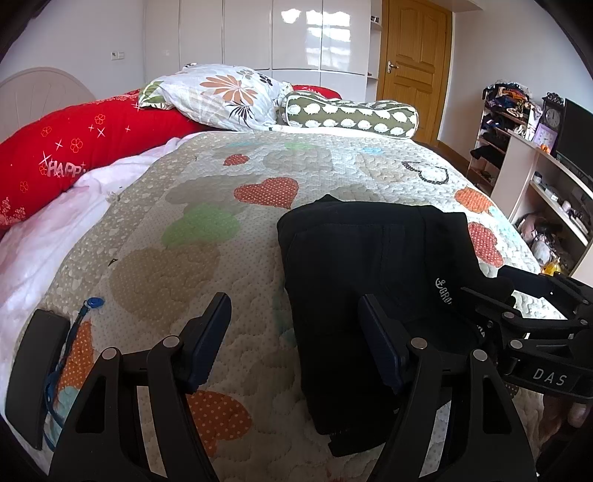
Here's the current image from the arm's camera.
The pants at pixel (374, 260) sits 0.150m from the camera.
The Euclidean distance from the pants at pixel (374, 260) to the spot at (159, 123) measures 0.638m.
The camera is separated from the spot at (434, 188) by 0.332m.
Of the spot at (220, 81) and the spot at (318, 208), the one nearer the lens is the spot at (318, 208).
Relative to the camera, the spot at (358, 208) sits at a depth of 0.178m.
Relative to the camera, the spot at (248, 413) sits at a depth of 0.110m.
